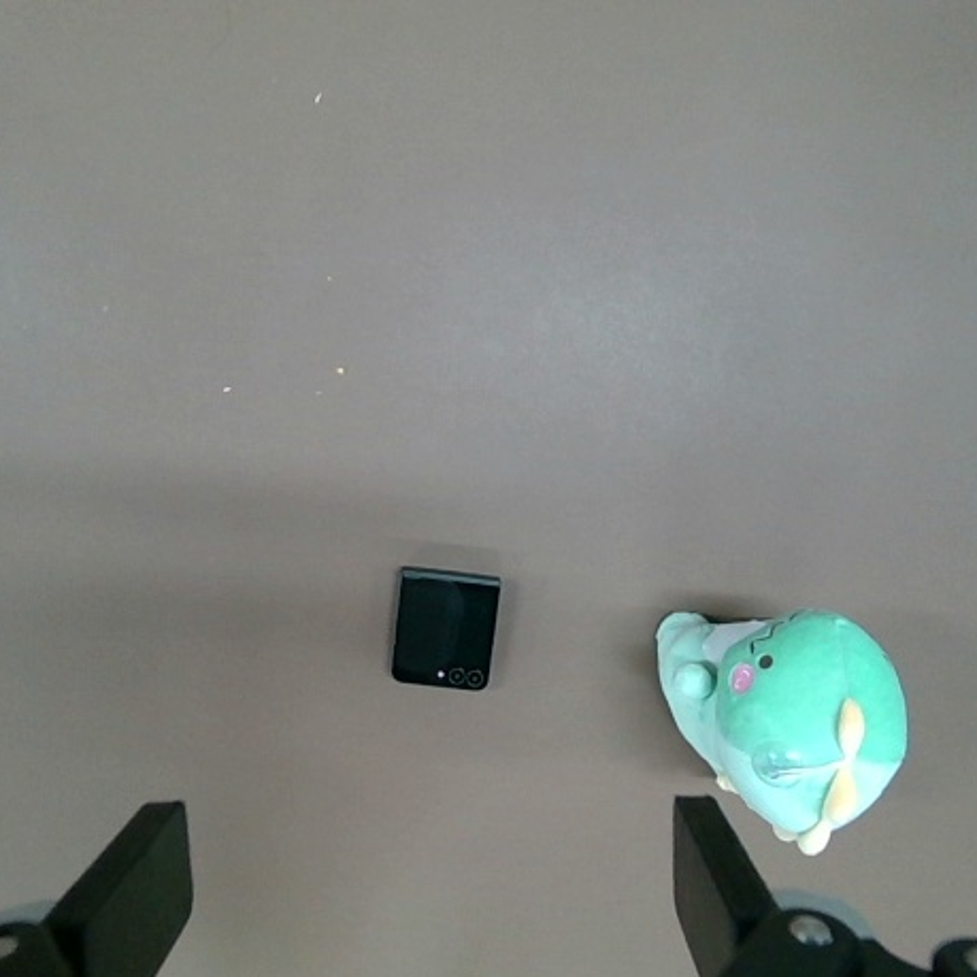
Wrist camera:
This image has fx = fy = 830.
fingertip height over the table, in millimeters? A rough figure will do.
approx. 427 millimeters

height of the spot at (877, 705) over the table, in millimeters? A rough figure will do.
approx. 171 millimeters

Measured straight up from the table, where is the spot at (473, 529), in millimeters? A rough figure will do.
approx. 0 millimeters

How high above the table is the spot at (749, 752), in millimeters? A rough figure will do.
approx. 159 millimeters

